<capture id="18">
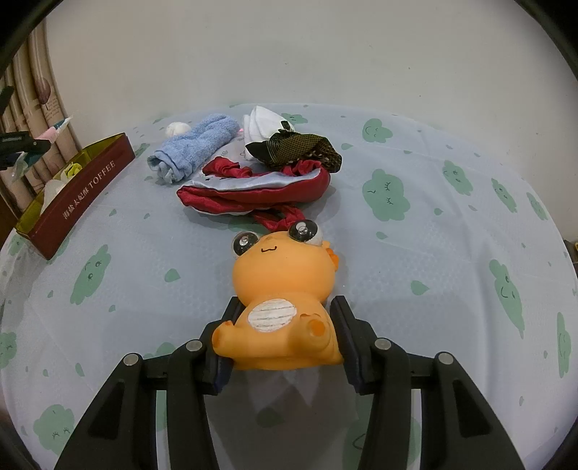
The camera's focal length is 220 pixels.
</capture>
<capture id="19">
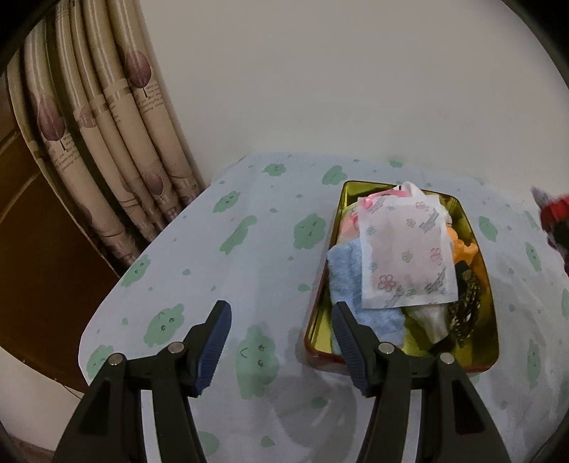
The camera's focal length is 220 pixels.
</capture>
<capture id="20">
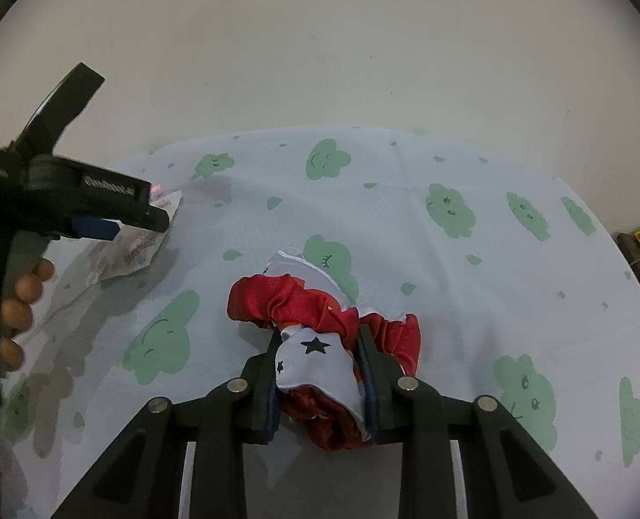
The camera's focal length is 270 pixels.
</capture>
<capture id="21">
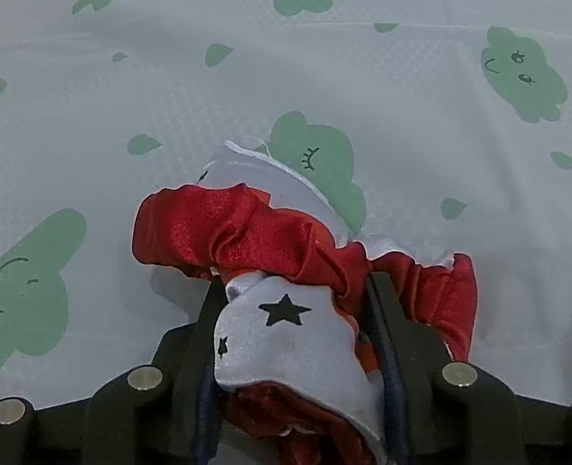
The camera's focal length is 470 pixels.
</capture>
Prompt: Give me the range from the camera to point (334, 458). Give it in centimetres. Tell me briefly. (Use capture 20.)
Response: Depth: 9.3 centimetres.

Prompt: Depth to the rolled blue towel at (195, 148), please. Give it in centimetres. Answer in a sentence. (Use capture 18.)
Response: The camera is 21.0 centimetres from the rolled blue towel at (195, 148).

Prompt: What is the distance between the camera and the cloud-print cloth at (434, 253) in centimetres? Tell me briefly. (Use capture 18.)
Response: Roughly 14.1 centimetres.

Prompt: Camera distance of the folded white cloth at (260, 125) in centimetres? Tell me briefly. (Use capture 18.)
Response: It's about 18.3 centimetres away.

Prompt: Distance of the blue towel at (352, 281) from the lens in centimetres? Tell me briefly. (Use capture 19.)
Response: Looks like 17.7 centimetres.

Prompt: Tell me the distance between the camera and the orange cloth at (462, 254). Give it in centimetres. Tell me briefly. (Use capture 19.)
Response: 17.5 centimetres or so.

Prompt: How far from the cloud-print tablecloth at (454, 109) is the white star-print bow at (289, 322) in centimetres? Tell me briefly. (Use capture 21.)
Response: That's roughly 12.9 centimetres.

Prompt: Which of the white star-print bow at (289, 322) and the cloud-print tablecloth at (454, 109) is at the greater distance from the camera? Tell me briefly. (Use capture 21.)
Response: That's the cloud-print tablecloth.

